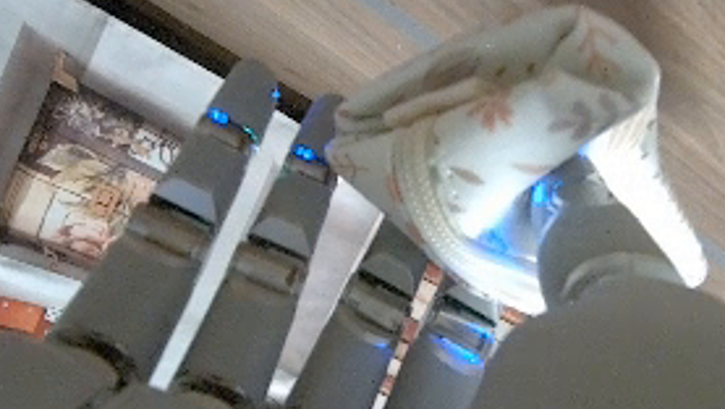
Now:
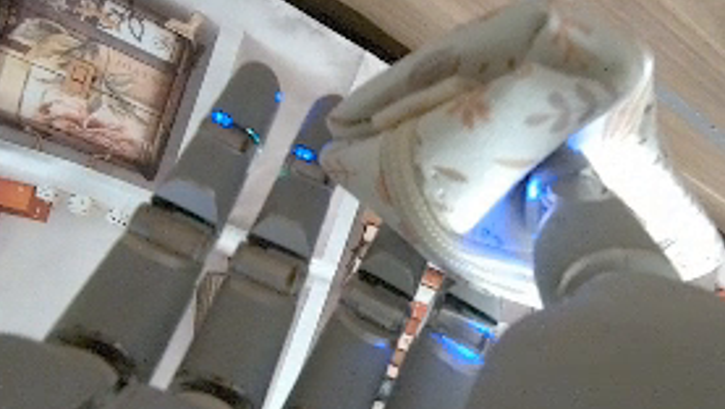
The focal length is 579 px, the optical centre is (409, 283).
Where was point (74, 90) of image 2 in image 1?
[98, 213]
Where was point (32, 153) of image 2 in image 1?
[46, 274]
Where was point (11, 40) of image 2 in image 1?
[40, 164]
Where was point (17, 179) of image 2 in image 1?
[27, 300]
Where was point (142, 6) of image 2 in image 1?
[174, 135]
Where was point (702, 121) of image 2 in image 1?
out of view
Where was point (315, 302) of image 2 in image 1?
out of view
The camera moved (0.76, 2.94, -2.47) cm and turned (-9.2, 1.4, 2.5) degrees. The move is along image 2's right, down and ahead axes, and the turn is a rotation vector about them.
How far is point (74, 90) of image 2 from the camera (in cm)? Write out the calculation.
Same point in image 1: (98, 213)
Lens distortion: small, but non-square pixels can throw off triangulation
Estimated depth ≈ 45.0 cm
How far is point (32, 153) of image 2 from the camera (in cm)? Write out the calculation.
Same point in image 1: (46, 274)
Lens distortion: small, but non-square pixels can throw off triangulation
Estimated depth ≈ 44.7 cm
